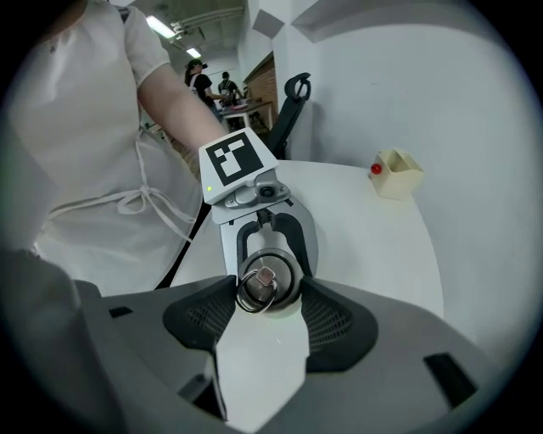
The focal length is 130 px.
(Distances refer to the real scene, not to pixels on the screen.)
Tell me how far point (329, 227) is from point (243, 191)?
21.3cm

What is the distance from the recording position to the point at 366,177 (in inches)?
13.91

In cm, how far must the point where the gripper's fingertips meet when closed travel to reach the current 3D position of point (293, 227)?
8.1

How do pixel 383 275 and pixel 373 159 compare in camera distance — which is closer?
pixel 383 275

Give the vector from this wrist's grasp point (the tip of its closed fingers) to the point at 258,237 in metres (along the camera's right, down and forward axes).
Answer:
(-0.023, -0.005, 0.177)

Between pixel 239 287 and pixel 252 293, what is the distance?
0.010 metres

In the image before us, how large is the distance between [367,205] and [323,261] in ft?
0.659

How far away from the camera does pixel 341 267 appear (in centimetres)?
21.7

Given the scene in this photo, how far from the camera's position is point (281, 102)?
102.1 cm

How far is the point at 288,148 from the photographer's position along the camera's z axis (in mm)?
1120

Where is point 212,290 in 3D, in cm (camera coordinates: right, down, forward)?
(-3.4, 4.3, 6.4)

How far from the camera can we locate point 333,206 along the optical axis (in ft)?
1.006

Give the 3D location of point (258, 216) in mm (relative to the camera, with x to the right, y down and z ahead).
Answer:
(-17, 0, 164)

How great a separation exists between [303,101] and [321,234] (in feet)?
2.276

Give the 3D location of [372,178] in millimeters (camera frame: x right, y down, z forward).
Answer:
(312, -118, 331)

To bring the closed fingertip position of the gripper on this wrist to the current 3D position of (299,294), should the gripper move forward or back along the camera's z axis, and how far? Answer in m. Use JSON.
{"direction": "back", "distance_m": 0.020}

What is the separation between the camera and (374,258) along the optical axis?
21.3 centimetres

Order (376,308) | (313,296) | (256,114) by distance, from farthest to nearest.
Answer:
(256,114) → (313,296) → (376,308)

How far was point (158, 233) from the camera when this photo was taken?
0.721 feet

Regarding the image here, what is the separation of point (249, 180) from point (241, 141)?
0.046 m

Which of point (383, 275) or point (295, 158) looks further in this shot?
point (295, 158)

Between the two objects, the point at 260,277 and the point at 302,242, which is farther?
the point at 302,242

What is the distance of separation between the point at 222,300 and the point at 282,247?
0.197 m

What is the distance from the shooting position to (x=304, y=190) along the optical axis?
0.354 metres

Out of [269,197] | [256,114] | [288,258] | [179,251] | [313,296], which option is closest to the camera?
[313,296]

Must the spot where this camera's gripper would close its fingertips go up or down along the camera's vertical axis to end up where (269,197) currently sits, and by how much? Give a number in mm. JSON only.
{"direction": "up", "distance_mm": 75}

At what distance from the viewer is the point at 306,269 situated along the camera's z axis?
0.142m
